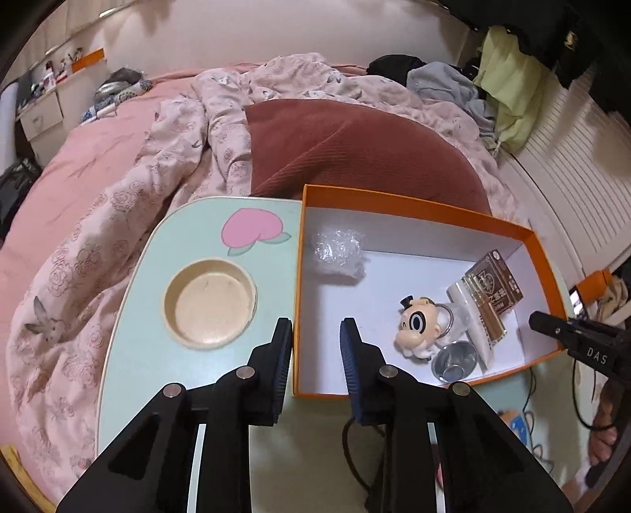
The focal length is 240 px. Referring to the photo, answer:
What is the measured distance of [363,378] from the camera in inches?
2.96

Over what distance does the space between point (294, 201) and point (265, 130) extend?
153 mm

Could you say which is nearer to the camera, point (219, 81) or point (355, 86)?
point (219, 81)

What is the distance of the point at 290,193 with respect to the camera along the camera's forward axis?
0.251 metres

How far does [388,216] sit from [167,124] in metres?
0.477

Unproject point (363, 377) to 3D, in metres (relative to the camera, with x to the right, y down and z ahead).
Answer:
(0.017, 0.039, 0.075)

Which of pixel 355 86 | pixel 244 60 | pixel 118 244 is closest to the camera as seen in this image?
pixel 118 244

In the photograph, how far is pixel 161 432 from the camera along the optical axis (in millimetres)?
44

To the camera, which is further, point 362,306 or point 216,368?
point 362,306

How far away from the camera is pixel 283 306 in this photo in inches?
7.09

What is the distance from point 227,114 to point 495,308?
0.593 metres

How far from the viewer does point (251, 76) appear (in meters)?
0.605

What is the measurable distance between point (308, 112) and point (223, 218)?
184 millimetres

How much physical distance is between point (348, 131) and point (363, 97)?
58.4 centimetres

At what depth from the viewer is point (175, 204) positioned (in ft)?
1.128

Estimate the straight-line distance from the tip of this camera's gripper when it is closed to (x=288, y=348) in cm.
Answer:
3.3

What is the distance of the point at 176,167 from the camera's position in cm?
33.9

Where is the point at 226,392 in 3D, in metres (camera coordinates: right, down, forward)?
(-0.027, 0.040, 0.064)

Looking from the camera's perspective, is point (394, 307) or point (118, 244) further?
point (118, 244)

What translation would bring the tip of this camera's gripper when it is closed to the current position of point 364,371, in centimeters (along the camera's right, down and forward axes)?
(1.8, 0.3, -5.2)

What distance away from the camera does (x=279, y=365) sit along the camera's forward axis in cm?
8.4

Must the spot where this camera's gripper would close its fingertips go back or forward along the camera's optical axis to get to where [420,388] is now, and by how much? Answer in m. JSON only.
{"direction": "back", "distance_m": 0.065}

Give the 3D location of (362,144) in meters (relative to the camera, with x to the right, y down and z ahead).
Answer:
(0.051, -0.125, 0.228)

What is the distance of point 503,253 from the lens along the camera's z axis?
0.689ft

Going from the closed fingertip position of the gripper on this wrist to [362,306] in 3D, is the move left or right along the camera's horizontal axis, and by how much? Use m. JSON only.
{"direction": "right", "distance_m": 0.038}

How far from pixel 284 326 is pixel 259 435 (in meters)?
0.086

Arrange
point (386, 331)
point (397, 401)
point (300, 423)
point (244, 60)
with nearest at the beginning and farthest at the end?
point (397, 401) → point (300, 423) → point (386, 331) → point (244, 60)
